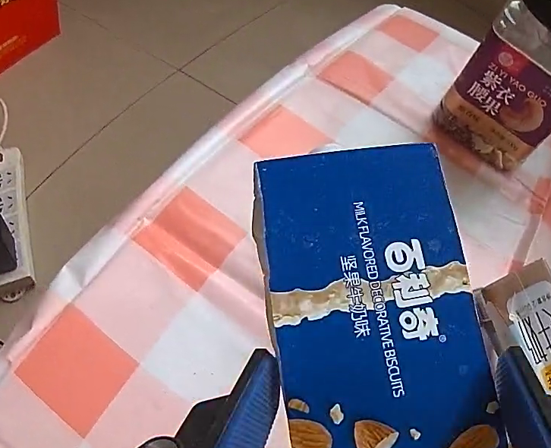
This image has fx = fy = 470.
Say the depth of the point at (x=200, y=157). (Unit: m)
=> 0.339 m
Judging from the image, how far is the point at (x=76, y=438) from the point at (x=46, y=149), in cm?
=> 52.8 cm
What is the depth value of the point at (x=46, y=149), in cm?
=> 64.1 cm
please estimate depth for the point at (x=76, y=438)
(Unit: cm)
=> 22.5 cm
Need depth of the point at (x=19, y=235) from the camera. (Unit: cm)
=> 53.4 cm
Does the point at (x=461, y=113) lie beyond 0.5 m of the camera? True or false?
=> false
